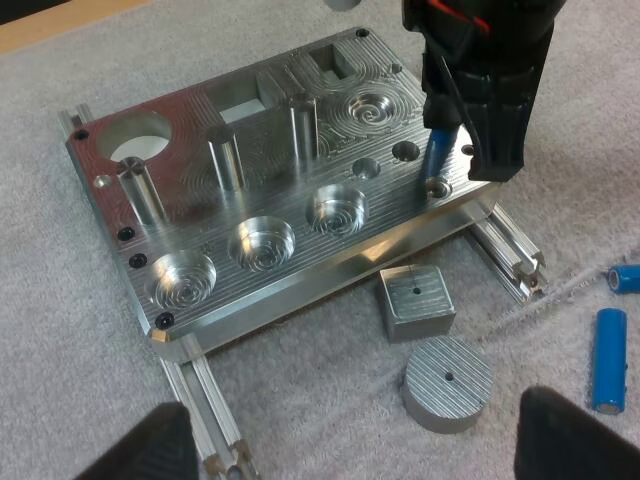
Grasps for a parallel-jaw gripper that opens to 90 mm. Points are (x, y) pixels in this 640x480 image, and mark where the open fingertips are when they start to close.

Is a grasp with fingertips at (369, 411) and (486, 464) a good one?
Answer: No

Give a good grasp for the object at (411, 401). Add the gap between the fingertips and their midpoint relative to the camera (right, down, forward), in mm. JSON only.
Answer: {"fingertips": [[388, 367], [502, 415]], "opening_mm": 71, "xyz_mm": [67, 84, 368]}

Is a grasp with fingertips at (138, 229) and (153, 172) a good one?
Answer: Yes

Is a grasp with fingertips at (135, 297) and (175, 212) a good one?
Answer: No

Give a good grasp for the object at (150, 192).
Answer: [[112, 212], [175, 189]]

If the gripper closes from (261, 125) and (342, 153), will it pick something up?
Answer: Yes

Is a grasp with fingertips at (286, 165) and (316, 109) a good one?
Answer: Yes

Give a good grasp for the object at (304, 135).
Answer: [[274, 130], [334, 141]]

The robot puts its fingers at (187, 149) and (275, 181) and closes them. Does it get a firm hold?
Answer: Yes

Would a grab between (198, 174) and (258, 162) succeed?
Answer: Yes

